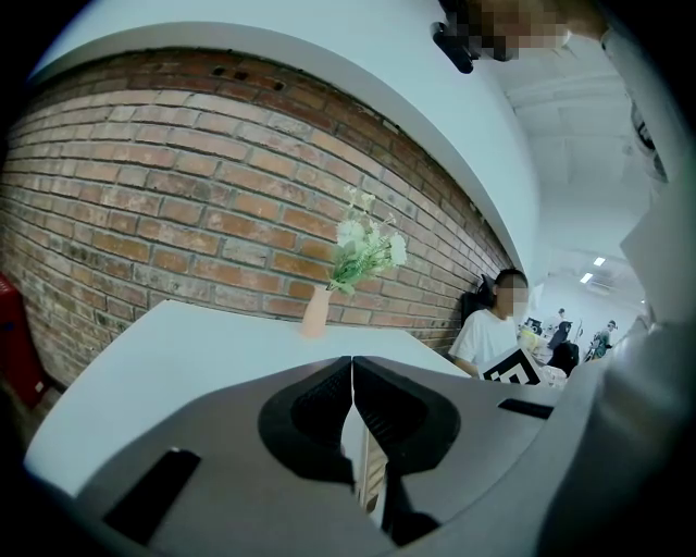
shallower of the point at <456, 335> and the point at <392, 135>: the point at <392, 135>
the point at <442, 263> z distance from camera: 26.7 in
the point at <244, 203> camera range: 12.8 in
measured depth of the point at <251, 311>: 15.1 in
